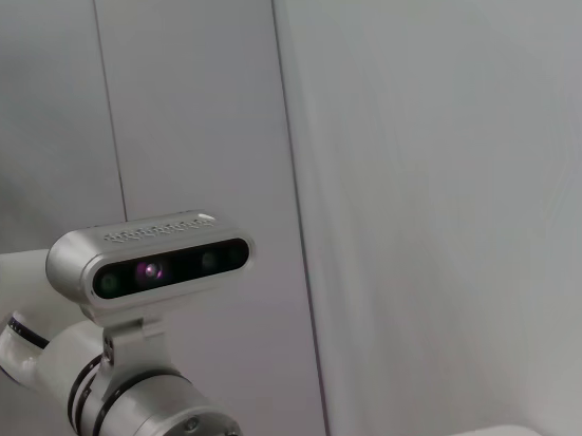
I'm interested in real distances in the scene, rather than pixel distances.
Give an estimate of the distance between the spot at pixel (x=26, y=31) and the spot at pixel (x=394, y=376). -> approx. 72.3 cm
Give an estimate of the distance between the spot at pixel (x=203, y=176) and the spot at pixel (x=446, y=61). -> approx. 44.4 cm
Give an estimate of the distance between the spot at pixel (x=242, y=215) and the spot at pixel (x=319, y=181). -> approx. 13.6 cm
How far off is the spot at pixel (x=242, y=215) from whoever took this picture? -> approx. 102.1 cm
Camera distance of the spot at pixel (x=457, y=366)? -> approx. 74.7 cm
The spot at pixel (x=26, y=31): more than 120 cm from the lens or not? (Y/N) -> N
